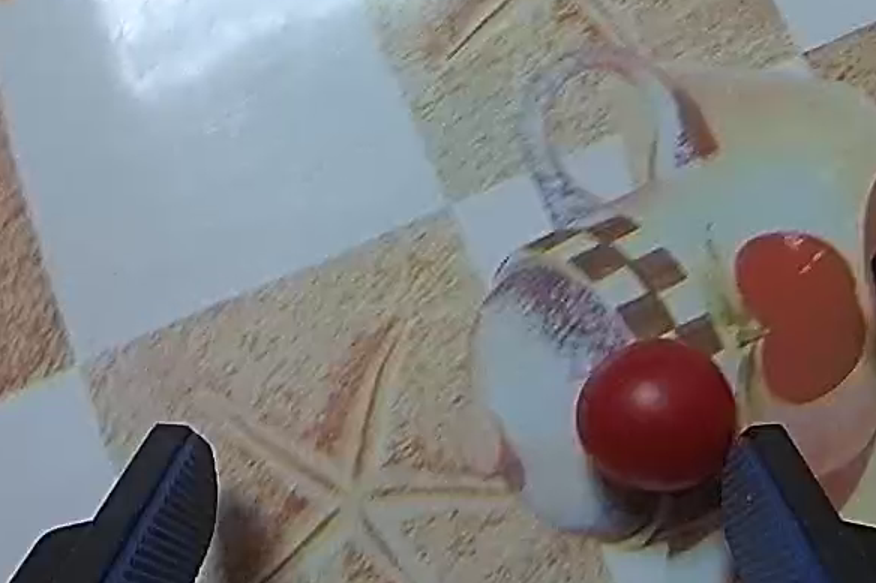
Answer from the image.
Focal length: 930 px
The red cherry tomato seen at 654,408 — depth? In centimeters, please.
Estimated at 11.7 centimetres.
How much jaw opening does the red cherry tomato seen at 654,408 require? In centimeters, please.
Probably around 2.2 centimetres.
